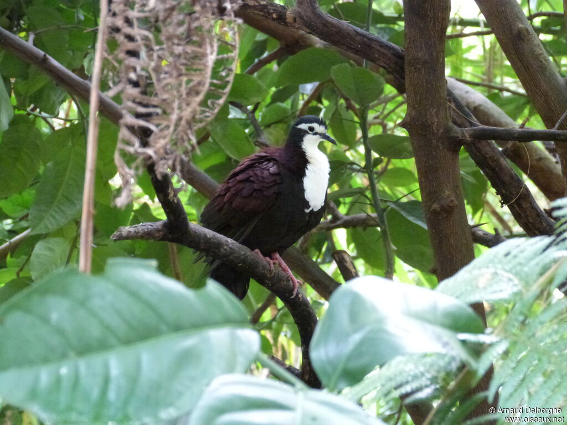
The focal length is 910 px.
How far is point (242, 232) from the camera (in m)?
1.277
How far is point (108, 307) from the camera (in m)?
0.612
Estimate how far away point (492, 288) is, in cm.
65.7
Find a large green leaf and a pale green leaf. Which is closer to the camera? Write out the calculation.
Large green leaf: pixel (386, 328), depth ~ 62.6 cm
Pale green leaf: pixel (59, 191), depth ~ 114.8 cm
Comparison: 62.6 < 114.8
Answer: large green leaf
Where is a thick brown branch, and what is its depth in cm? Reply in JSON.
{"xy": [242, 264], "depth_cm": 103.5}
